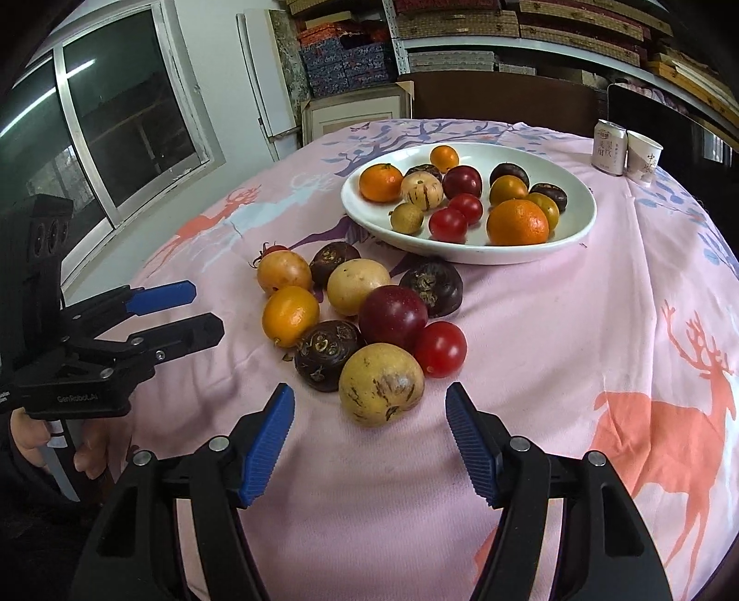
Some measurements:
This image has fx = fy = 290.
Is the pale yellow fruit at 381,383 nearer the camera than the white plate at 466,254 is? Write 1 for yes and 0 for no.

1

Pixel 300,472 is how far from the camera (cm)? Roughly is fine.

13

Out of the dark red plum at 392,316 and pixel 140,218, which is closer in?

dark red plum at 392,316

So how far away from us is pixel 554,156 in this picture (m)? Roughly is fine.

0.36

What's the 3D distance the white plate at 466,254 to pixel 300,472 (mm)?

163

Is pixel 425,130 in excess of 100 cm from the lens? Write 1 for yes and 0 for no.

0

